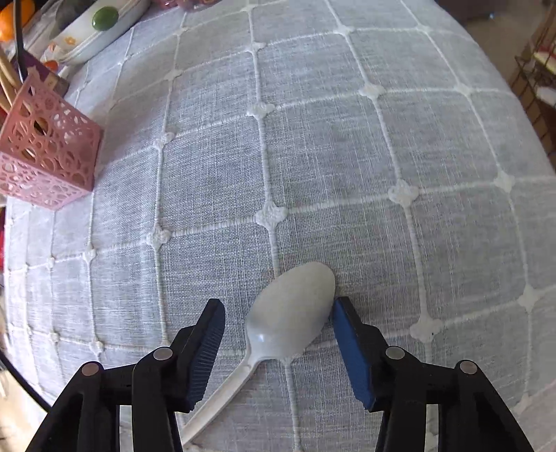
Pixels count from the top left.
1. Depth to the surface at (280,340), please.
112 mm.
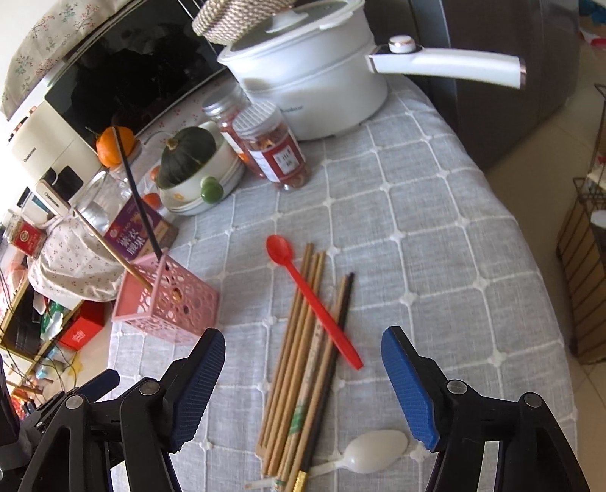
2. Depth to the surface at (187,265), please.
388 mm.
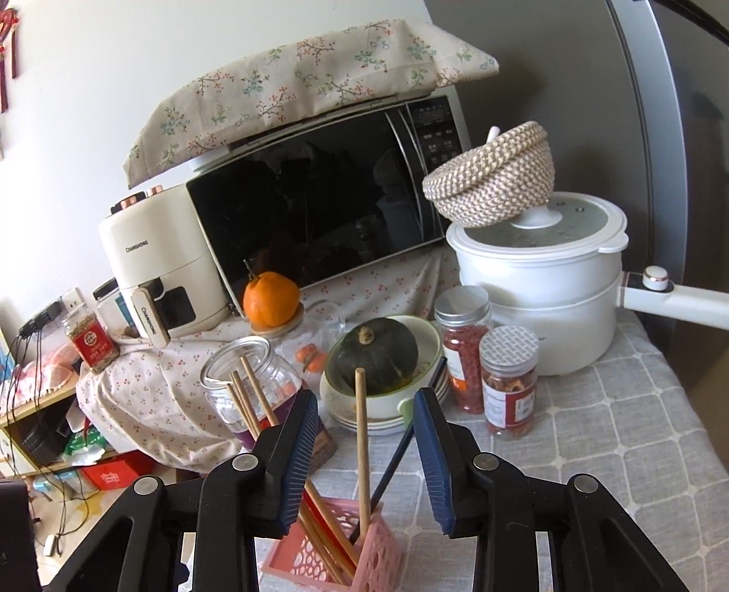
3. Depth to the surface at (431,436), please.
88 mm.
